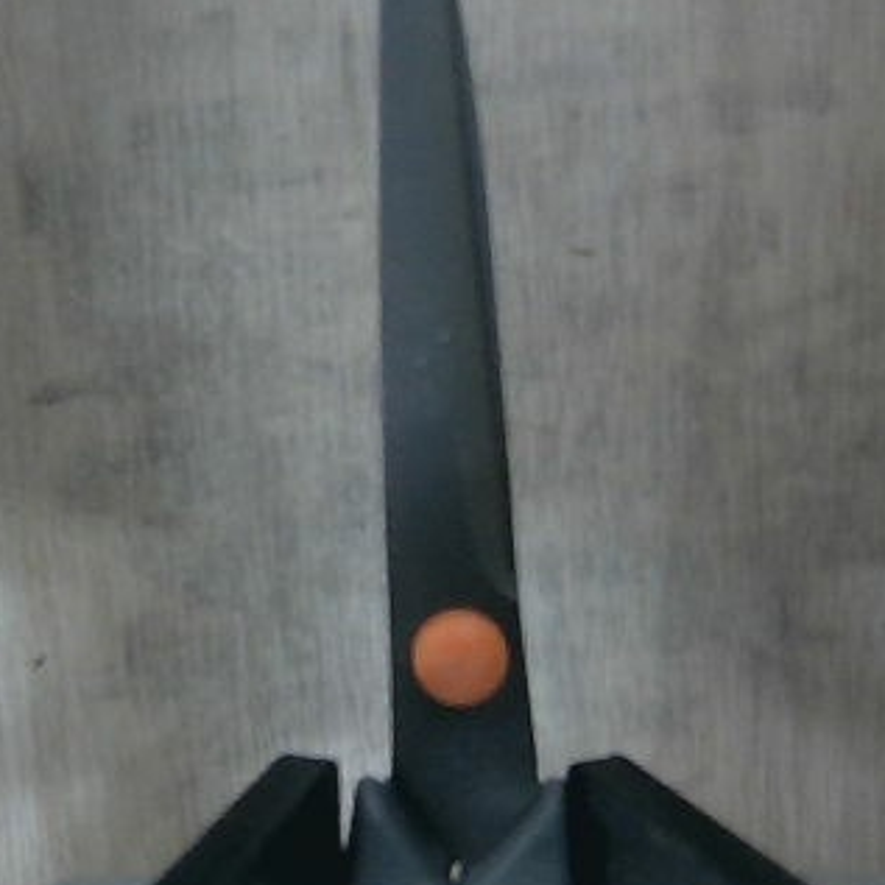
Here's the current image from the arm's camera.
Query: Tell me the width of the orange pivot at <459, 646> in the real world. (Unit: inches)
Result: approximately 0.4 in
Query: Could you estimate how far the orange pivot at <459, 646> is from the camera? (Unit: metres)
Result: approximately 0.139 m
